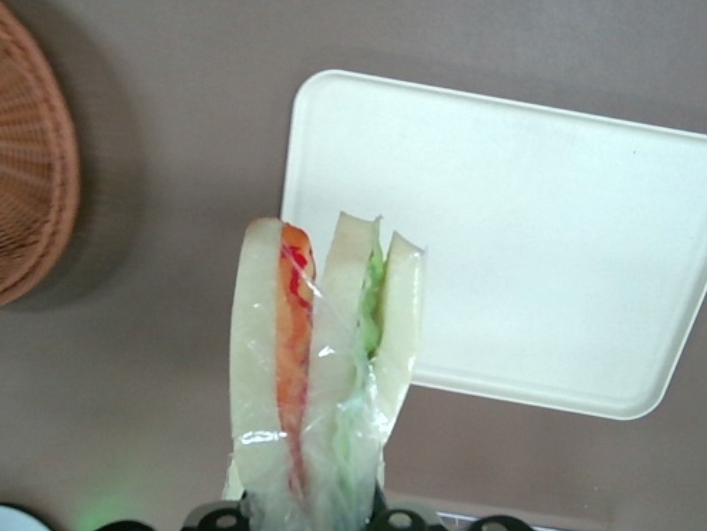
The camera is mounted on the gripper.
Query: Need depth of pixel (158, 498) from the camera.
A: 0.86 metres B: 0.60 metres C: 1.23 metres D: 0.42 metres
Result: B
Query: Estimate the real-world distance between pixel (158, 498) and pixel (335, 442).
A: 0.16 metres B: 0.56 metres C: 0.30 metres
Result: B
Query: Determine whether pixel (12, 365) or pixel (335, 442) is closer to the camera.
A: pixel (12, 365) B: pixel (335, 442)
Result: B
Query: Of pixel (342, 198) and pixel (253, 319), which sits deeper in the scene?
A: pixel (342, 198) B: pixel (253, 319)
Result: A
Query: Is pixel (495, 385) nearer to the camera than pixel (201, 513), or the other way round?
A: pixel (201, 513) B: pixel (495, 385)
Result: A
